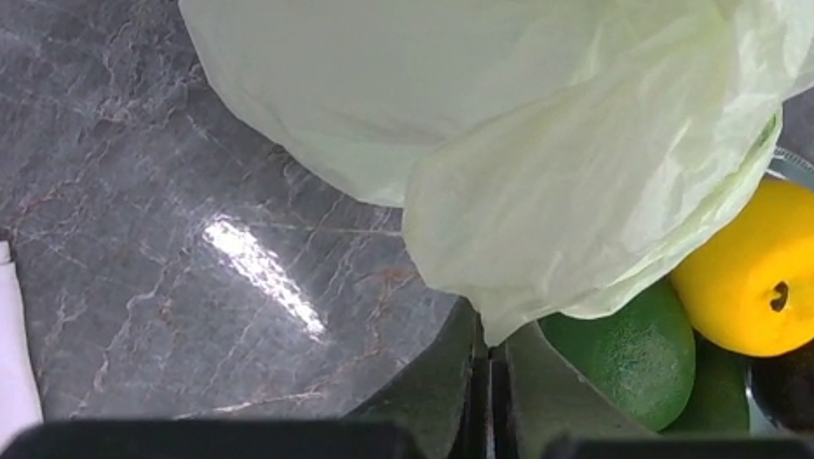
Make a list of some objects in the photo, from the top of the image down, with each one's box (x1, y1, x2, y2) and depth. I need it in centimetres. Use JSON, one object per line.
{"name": "green avocado", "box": [540, 279, 695, 431], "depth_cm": 27.8}
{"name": "green avocado", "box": [664, 337, 750, 435], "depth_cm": 31.6}

